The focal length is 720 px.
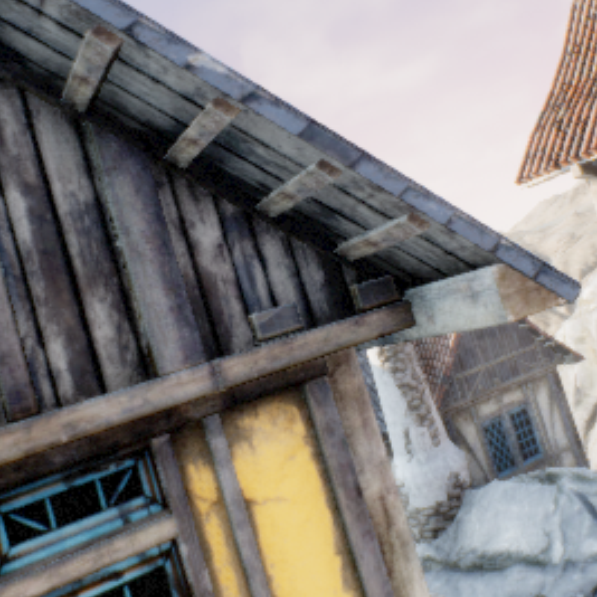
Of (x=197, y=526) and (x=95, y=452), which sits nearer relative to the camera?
(x=95, y=452)

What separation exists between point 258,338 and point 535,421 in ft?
53.4

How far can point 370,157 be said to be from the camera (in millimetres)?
2795

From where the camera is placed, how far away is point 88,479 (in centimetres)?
302

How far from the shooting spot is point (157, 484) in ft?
10.3

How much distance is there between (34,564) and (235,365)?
3.64ft

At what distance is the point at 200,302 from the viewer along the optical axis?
3.09 m

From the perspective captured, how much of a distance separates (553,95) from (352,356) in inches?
328

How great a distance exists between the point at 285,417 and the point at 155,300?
92 cm

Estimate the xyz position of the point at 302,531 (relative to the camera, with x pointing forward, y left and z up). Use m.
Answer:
(3.42, -0.01, -1.07)

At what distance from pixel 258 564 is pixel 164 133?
1.94 meters

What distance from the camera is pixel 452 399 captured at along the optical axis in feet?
55.2

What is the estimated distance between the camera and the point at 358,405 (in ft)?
12.1

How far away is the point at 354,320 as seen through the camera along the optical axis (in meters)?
3.37

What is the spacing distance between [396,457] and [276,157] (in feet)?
46.2

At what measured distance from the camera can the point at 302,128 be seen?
267 cm

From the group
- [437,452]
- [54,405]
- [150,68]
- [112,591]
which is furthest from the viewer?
[437,452]

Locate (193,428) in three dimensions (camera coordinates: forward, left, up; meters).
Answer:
(3.26, 0.48, -0.57)

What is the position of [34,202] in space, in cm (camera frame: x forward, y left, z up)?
(284, 107, 39)

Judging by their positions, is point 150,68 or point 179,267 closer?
point 150,68

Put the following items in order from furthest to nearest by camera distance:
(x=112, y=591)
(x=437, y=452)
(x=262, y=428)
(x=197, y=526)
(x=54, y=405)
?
(x=437, y=452), (x=262, y=428), (x=197, y=526), (x=112, y=591), (x=54, y=405)

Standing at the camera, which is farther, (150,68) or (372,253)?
(372,253)

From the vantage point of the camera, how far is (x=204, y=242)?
3.14 m
